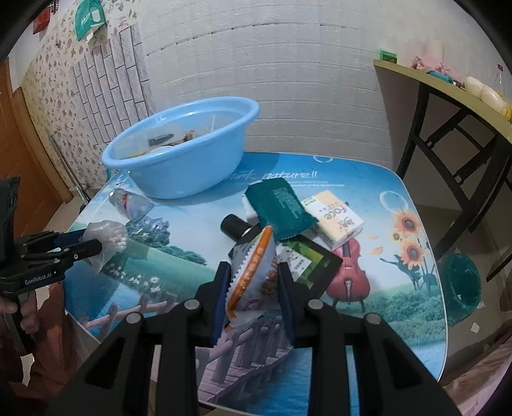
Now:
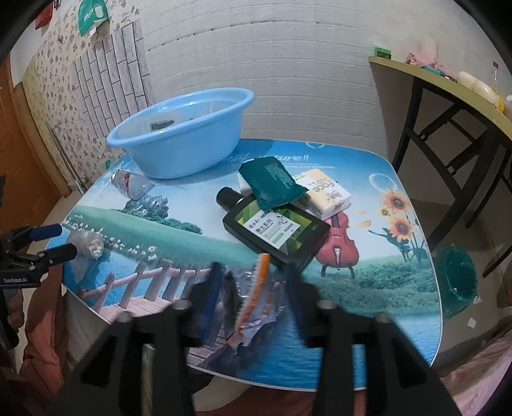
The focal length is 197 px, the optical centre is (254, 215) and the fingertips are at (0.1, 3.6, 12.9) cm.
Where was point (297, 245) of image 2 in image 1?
[308, 285]
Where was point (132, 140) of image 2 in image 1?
[129, 161]
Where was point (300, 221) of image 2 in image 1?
[311, 257]
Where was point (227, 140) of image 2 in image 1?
[230, 157]
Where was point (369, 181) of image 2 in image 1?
[380, 201]
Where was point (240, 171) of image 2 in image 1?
[246, 195]
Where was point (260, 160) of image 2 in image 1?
[268, 182]
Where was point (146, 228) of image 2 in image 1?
[147, 256]
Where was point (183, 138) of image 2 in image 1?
[185, 158]
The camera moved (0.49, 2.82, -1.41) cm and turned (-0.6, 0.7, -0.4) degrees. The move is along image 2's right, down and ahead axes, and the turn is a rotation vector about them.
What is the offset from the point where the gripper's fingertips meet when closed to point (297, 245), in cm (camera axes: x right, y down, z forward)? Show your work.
In image 1: (308, 285)
Lens distortion: too large to triangulate
Depth ≈ 15.6 cm
Right of the camera = (x - centre x) * depth / focal length = (297 - 254) * 15.6 / 197 = 3.4 cm
Down from the camera = (y - centre y) * depth / focal length = (245 - 215) * 15.6 / 197 = 2.4 cm
Offset = (right, down, depth) - fingertips = (3.4, 2.4, 15.6) - (0.1, 3.6, 12.9) = (3.3, -1.2, 2.7) cm
If I closed now, would that point be between the fingertips? no
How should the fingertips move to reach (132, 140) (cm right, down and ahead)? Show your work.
In image 1: (129, 161)
Lens distortion: too large to triangulate
Depth ≈ 18.6 cm
Right of the camera ≈ -14.2 cm
Down from the camera ≈ -8.9 cm
Offset = (right, down, depth) - fingertips = (-14.2, -8.9, 18.6) - (0.1, 3.6, 12.9) = (-14.3, -12.5, 5.7) cm
If I closed now, would that point be between the fingertips? no
